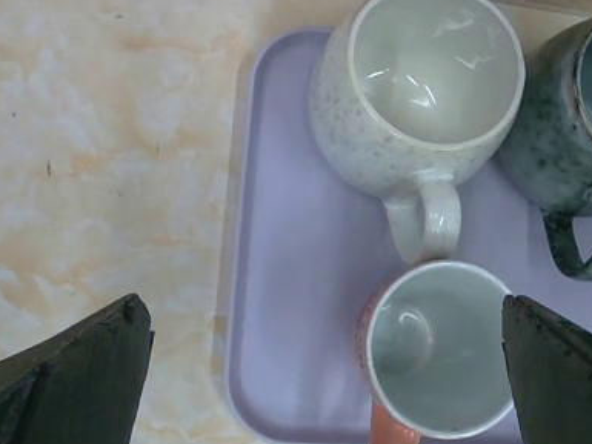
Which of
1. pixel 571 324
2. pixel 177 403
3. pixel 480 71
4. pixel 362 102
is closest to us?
pixel 571 324

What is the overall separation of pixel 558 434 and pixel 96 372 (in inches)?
3.49

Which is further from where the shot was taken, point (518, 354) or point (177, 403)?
point (177, 403)

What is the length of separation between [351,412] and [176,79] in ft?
0.660

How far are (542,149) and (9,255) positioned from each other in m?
0.267

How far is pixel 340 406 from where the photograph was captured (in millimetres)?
309

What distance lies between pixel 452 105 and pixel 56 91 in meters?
0.210

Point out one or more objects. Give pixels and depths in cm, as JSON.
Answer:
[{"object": "orange cup", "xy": [439, 349], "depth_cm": 30.3}]

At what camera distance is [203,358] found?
1.014ft

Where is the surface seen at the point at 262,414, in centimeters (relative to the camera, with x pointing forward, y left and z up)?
(30.5, 1.7, -9.8)

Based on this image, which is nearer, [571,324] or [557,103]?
[571,324]

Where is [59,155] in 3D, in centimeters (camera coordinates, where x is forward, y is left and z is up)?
(31.8, 12.3, 3.4)

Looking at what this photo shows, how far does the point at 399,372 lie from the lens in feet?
1.010

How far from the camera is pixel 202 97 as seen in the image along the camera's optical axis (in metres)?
0.331

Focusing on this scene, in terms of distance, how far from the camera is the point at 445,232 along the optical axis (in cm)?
25.0

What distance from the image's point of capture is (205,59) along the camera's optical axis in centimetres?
33.4

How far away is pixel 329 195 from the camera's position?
0.327 metres

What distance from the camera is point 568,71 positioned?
262 mm
